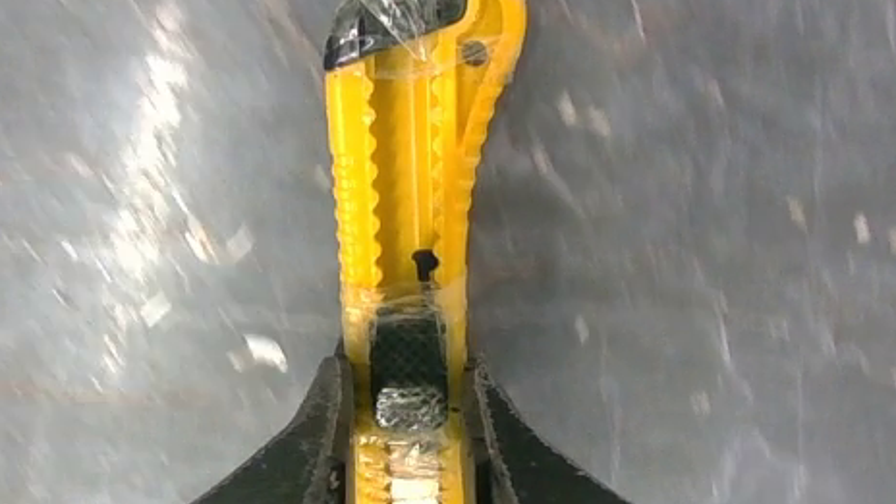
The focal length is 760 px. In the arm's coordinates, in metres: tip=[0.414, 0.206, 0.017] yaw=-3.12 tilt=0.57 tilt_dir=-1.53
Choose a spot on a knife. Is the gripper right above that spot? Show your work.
Knife: at (412, 172)
Going straight down, the gripper lands at: (411, 381)
Offset right in the picture ≈ 0.001 m
Offset up in the picture ≈ 0.042 m
Picture right, in the arm's axes = (cos(yaw), sin(yaw)) = (cos(-3.12), sin(-3.12)) = (-1.000, -0.022)
Picture up, in the arm's axes = (-sin(yaw), cos(yaw)) = (0.022, -1.000)
Move = offset right · picture right + offset up · picture up = 0.001 · (-1.000, -0.022) + 0.042 · (0.022, -1.000) = (0.000, -0.042) m
New position = tip + move = (0.414, 0.206) + (0.000, -0.042) = (0.414, 0.164) m
Length of the move = √(0.000² + (-0.042)²) = 0.042 m
Lined up (within 0.02 m)? 0.042 ≥ 0.02, so no
